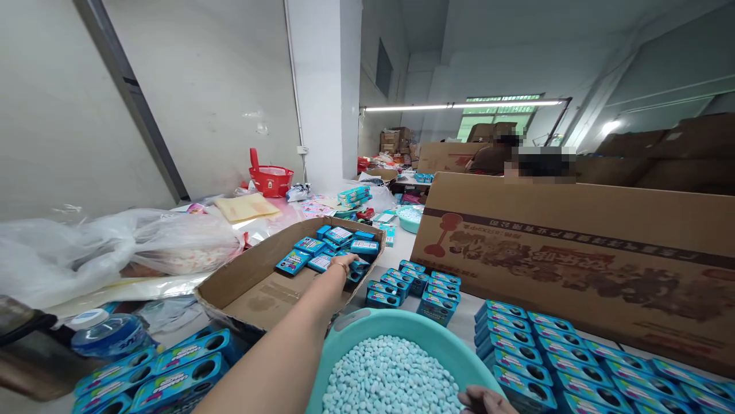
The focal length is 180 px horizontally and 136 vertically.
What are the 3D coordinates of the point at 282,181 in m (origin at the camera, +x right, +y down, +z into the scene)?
(-0.480, -0.213, 1.098)

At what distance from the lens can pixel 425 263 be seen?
63.1 centimetres

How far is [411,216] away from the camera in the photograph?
1.034m

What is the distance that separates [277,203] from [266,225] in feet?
0.906

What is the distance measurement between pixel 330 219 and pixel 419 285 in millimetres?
507

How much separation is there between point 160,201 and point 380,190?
1.284 meters

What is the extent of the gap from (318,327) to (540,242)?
0.560 metres

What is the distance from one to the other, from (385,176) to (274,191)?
1292mm

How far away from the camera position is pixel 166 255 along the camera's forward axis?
56.3 centimetres

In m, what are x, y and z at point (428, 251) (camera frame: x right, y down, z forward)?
(0.222, 0.193, 0.602)

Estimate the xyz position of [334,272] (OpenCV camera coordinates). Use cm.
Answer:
(-6.1, 19.6, 40.9)

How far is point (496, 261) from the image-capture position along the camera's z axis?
0.524m

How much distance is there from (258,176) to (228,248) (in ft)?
1.881

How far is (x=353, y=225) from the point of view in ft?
2.692

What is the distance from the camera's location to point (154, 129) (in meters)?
0.735

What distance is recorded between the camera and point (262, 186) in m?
1.080

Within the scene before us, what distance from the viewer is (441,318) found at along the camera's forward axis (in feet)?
1.567

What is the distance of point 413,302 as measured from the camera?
0.589 metres
